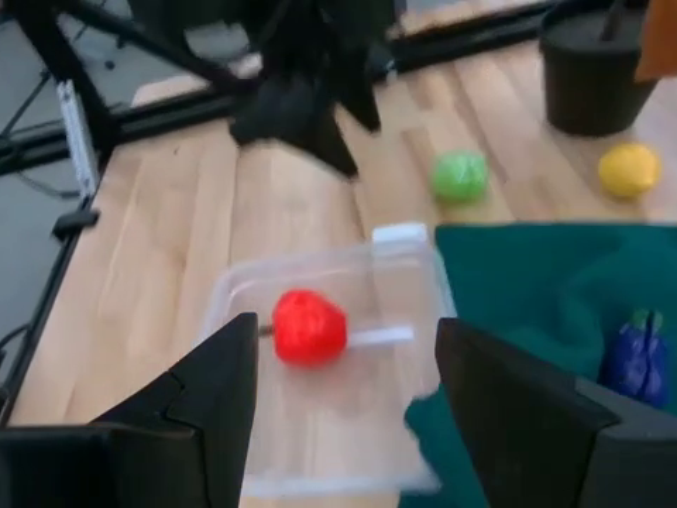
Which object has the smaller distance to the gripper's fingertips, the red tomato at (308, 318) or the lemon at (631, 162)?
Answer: The red tomato
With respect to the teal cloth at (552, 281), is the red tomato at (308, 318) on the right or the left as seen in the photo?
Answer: Left
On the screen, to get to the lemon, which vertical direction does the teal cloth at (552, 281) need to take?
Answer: Up
